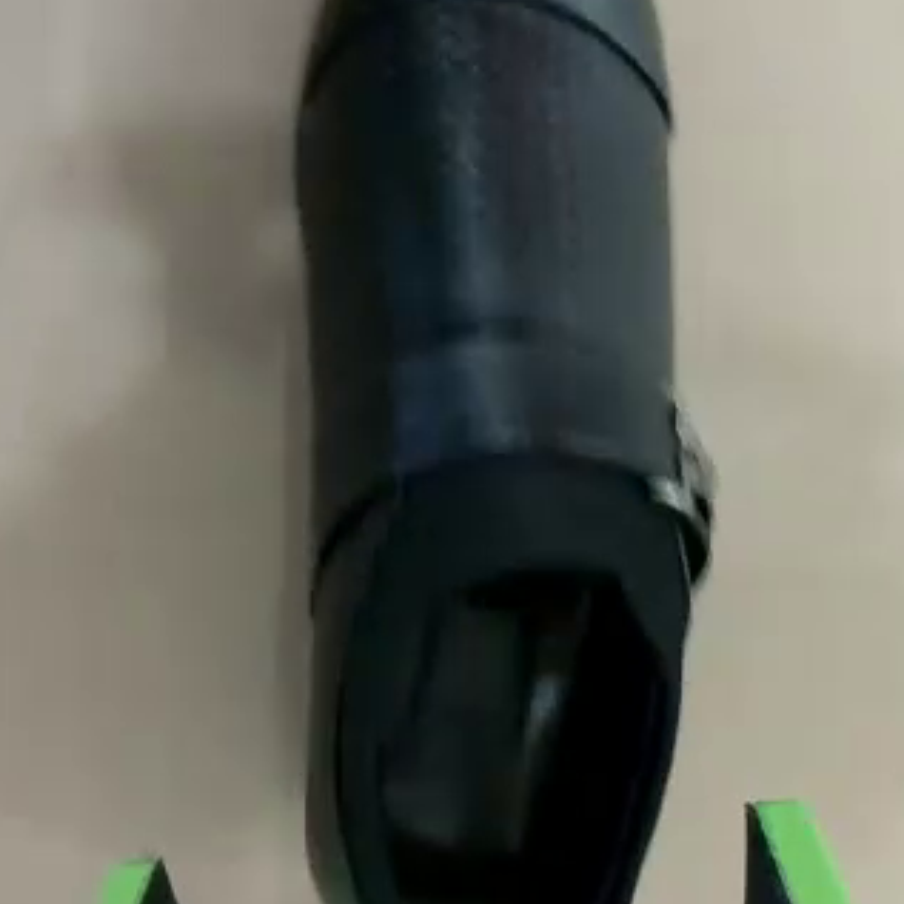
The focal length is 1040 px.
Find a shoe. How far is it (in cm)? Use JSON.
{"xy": [497, 463], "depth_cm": 16.5}
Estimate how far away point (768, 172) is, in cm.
25.8
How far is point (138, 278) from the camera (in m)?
0.225
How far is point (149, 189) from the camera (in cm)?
21.9
